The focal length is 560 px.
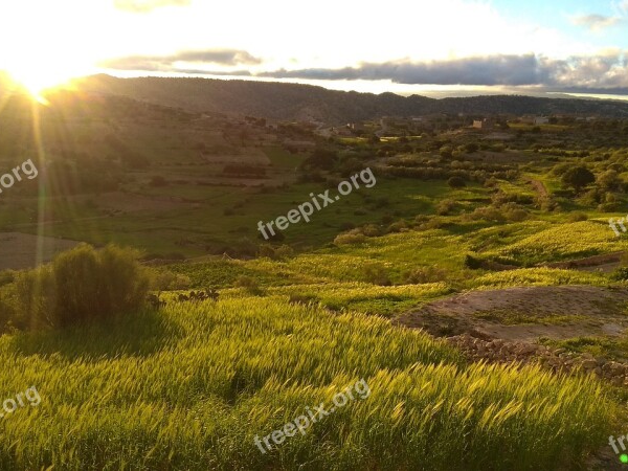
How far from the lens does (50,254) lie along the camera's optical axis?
137 ft

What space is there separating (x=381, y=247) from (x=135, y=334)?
3125 centimetres

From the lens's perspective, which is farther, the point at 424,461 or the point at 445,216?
the point at 445,216

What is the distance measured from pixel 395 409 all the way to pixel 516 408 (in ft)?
4.45

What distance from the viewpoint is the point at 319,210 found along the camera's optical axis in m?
62.4

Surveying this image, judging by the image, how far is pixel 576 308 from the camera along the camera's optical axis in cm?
1745

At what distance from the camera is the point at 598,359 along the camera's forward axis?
11350 mm

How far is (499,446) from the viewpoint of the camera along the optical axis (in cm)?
585

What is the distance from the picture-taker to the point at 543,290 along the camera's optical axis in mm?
18462

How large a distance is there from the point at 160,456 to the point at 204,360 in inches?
120

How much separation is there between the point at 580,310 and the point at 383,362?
11.2 meters

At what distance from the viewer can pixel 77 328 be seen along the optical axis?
12165 mm

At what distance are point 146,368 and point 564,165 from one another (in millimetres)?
74332

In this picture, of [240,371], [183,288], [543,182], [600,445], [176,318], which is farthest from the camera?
[543,182]

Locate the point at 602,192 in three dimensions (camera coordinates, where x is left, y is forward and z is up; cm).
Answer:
(-2784, 5244, 419)

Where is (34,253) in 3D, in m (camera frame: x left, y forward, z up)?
(21.03, 42.82, -1.38)

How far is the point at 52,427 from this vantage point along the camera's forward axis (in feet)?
18.8

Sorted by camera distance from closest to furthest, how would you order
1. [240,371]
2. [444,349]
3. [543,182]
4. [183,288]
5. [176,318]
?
[240,371] → [444,349] → [176,318] → [183,288] → [543,182]

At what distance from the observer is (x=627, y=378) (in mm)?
9821

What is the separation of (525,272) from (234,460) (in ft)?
73.3

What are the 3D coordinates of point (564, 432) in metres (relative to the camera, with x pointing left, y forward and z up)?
(-2.80, 6.09, -2.20)

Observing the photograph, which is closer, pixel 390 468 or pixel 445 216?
pixel 390 468
